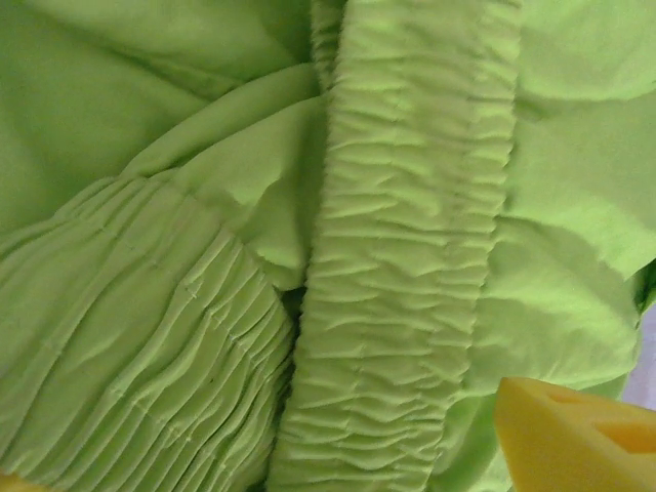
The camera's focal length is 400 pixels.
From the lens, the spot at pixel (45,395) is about 6.1 centimeters away.
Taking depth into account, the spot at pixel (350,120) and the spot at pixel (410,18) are 2.7 centimeters apart.
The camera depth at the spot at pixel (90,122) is 9.5 centimeters.
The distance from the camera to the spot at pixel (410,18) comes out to 8.9 centimeters.
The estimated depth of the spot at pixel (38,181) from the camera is 9.3 centimeters.
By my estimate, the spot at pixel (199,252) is 7.8 centimeters from the camera.
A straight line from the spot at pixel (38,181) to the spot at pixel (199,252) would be 4.8 centimeters long.
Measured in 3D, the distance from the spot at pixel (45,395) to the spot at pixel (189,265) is 3.0 centimeters.
